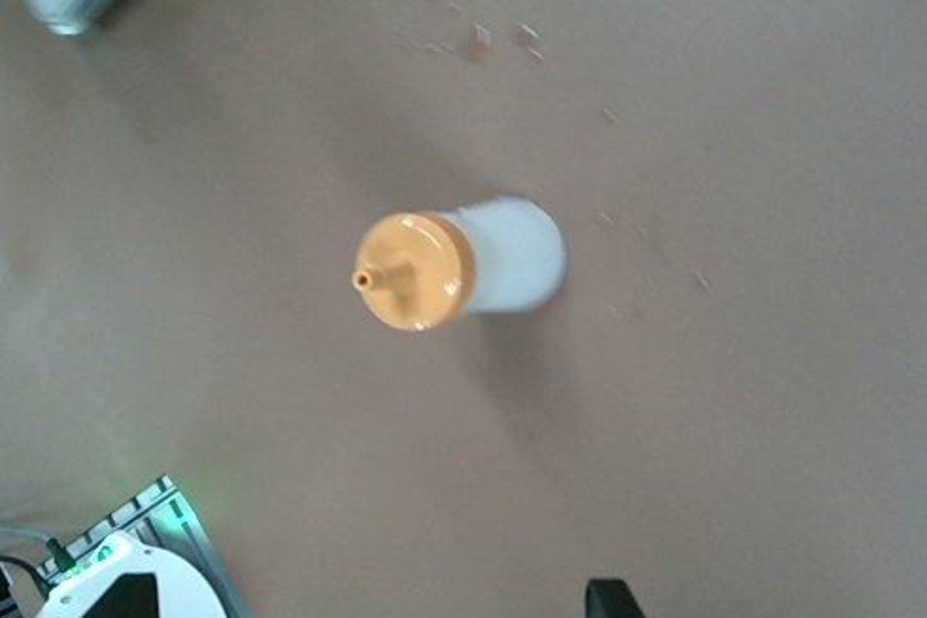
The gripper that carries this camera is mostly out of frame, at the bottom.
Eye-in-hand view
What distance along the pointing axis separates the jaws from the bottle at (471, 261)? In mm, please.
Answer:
I'd say 176mm.
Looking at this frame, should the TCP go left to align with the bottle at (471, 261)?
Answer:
no
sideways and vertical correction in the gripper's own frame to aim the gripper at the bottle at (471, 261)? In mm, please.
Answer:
Shift 32mm right and 69mm up.
